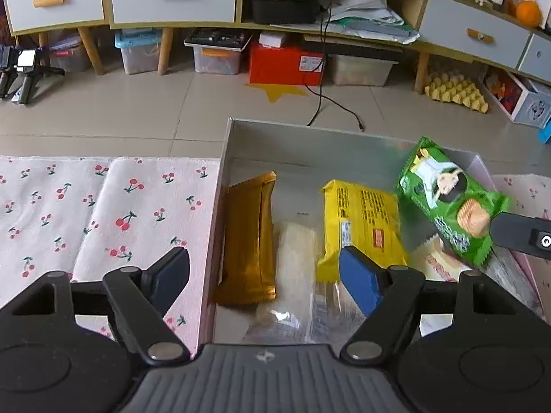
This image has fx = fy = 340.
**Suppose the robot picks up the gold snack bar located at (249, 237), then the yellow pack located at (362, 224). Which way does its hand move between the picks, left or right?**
Right.

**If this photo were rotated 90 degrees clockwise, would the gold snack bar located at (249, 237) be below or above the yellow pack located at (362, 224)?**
Above.

